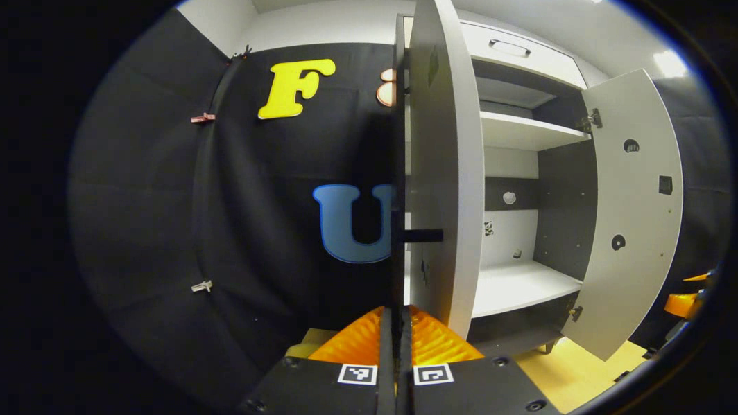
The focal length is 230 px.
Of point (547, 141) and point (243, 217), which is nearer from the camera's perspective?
point (547, 141)

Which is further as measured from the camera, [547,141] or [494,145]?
[494,145]

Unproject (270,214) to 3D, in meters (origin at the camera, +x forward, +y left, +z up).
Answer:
(0.633, 0.303, -0.025)

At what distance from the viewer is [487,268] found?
22.54 inches

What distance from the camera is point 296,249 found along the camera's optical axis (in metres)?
0.645

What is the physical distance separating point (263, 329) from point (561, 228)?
3.531 ft

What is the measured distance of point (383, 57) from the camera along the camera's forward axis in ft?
1.993

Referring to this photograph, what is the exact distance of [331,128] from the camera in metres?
0.619

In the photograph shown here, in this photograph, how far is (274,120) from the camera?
613 millimetres

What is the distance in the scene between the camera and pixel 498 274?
522 mm

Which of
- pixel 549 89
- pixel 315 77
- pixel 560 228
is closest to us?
pixel 549 89

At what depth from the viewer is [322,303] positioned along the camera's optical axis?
0.657m

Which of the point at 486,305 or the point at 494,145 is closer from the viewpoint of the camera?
the point at 486,305

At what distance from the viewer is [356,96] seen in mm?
614

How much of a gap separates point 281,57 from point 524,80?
0.796 m

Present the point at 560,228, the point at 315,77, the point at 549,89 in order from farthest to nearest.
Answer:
the point at 315,77, the point at 560,228, the point at 549,89

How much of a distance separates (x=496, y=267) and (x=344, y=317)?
1.721ft

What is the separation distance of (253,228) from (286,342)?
0.517 m

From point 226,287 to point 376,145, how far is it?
75.9 cm

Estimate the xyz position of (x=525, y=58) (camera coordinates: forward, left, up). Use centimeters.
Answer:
(27.6, -31.8, 36.4)

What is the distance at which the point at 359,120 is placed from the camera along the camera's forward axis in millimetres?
618

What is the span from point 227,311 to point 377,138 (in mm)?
889

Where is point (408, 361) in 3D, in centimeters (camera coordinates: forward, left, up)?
(6.7, -1.3, -7.0)
